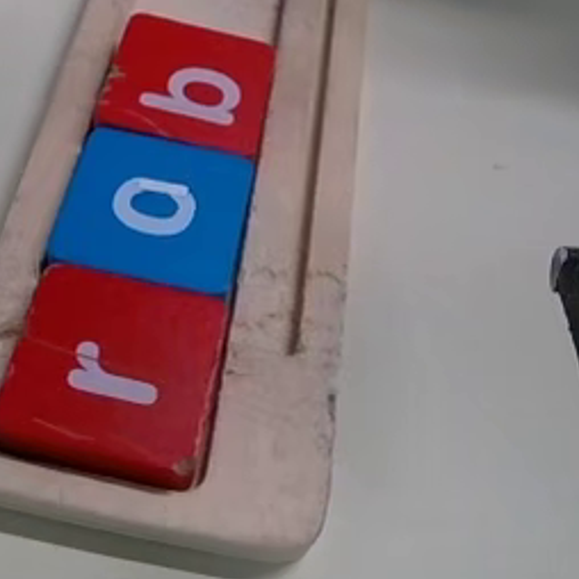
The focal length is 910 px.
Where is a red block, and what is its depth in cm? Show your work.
Pixel: (110, 386)
Opposite edges: (14, 354), (212, 398)
Size in pixels = sqrt((212 - 14)^2 + (398 - 354)^2) = 203 px
Physical size: about 3.0 cm
Depth = focal length * physical size / size in pixels = 910 * 3.0 / 203 = 13.4 cm
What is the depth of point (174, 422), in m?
0.128
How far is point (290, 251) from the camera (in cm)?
15.3
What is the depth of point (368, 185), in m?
0.176
